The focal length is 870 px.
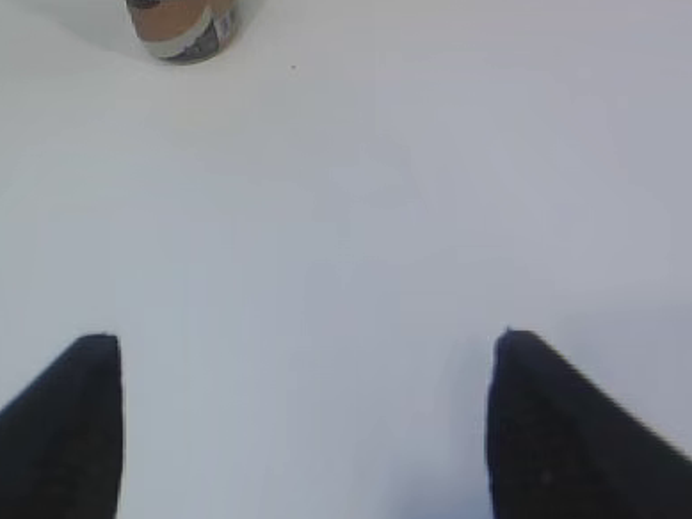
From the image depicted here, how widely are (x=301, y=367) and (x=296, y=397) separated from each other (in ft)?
0.04

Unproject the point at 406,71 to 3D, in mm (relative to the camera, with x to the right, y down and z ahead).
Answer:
(31, -97, 447)

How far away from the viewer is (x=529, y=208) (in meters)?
0.40

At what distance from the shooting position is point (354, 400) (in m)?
0.36

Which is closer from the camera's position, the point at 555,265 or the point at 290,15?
the point at 555,265

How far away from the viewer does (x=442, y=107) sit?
433mm

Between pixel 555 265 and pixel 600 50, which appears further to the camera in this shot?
pixel 600 50

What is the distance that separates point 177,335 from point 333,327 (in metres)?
0.07

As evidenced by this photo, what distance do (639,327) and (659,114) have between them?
0.374ft

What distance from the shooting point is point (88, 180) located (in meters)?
0.42

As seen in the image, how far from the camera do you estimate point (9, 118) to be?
448 millimetres

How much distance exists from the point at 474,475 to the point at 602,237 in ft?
0.40

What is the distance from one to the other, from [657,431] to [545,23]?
8.56 inches

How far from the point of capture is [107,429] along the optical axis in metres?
0.11

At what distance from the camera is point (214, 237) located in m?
0.40

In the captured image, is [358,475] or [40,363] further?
[40,363]

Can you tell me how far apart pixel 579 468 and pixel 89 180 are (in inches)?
14.55

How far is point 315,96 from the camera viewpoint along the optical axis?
0.44 meters

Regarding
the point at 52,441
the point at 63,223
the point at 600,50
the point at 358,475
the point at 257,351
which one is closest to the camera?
the point at 52,441

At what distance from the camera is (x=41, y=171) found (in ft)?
1.41

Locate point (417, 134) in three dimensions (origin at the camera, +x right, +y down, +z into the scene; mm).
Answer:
(35, -61, 426)

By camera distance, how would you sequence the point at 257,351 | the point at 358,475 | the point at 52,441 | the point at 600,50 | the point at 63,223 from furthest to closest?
the point at 600,50 → the point at 63,223 → the point at 257,351 → the point at 358,475 → the point at 52,441

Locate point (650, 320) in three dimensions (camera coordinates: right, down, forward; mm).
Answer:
(123, 24, 370)
